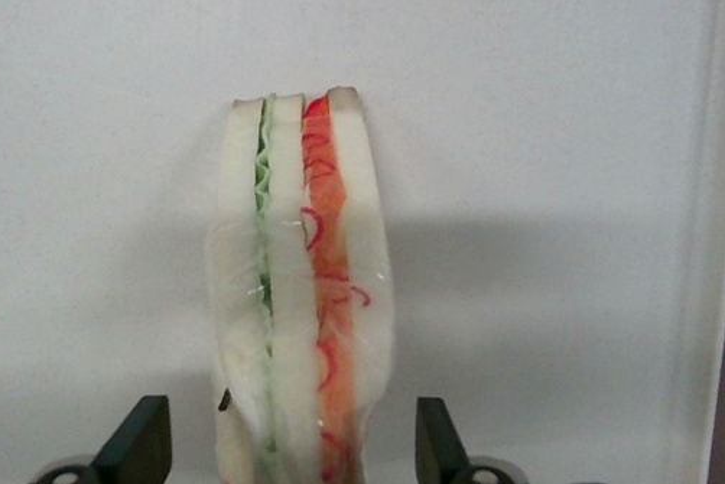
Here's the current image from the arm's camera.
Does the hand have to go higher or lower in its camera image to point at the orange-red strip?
up

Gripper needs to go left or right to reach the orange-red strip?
right

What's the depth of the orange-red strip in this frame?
15.2 cm

